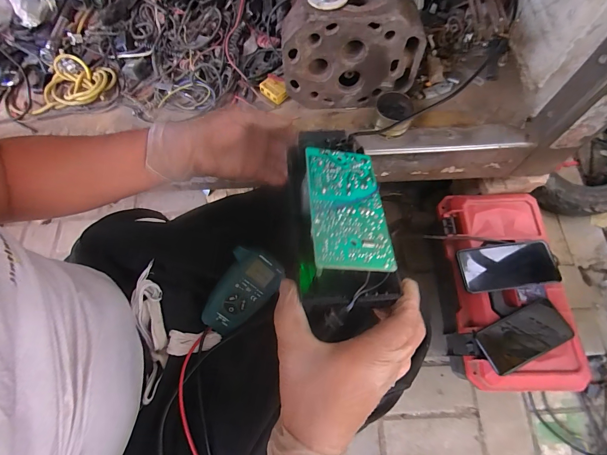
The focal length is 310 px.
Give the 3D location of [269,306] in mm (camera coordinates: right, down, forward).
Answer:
(-41, 95, 377)

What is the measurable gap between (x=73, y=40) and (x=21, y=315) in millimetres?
625

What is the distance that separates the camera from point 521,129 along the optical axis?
1.689ft

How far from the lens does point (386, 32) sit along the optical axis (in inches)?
17.01

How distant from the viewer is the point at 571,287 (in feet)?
2.337

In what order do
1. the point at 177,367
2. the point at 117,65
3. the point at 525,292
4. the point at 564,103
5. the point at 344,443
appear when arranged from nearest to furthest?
1. the point at 344,443
2. the point at 177,367
3. the point at 564,103
4. the point at 525,292
5. the point at 117,65

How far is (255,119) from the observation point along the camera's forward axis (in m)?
0.334

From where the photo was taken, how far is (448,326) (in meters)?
0.637

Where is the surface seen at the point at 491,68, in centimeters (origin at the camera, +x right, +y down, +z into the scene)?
(32.7, -27.7, 54.5)

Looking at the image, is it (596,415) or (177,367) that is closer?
(177,367)

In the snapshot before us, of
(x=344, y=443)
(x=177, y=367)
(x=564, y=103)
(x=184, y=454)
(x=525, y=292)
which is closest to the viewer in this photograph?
(x=344, y=443)

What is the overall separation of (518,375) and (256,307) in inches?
17.50

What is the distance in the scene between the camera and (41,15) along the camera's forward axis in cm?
61.6

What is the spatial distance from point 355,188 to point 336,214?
0.125 feet

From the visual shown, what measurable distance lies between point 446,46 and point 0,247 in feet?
2.233

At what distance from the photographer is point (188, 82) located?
57.4 cm

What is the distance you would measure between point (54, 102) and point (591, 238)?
3.957 ft

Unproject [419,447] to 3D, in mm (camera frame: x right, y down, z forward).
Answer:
(233, 443, 628)

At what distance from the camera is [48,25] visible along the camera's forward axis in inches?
24.03

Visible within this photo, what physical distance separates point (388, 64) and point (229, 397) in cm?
50.0

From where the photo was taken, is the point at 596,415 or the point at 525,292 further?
the point at 596,415

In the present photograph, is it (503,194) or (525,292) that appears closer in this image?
(525,292)

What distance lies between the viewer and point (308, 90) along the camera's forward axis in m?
0.516
